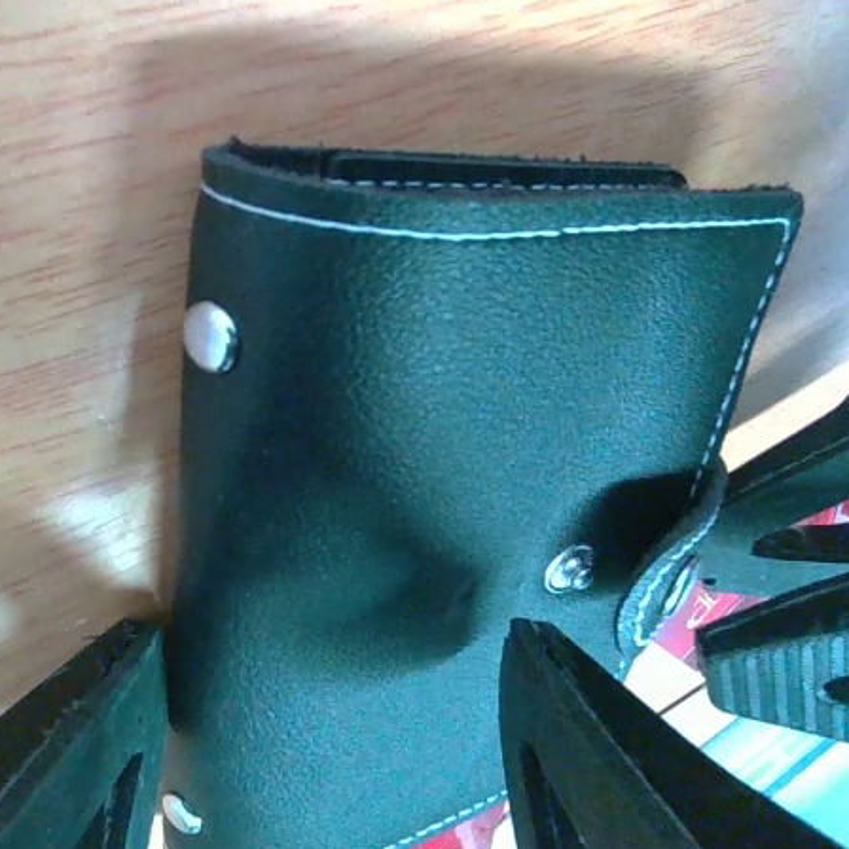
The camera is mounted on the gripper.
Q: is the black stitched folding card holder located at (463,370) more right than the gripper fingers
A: yes
